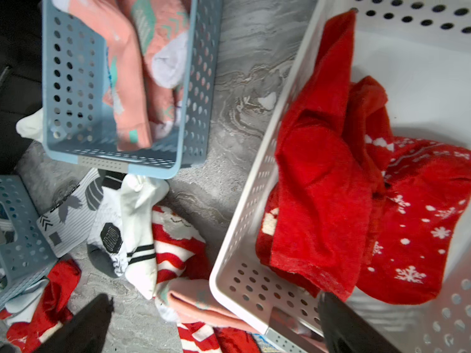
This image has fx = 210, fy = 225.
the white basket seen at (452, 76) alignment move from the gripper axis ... 21.2 cm to the right, 8.4 cm up
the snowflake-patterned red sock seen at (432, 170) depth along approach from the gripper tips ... 10.2 cm
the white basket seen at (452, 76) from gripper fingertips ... 27.4 cm
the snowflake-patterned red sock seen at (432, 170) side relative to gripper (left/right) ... right
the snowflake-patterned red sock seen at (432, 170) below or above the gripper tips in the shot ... above
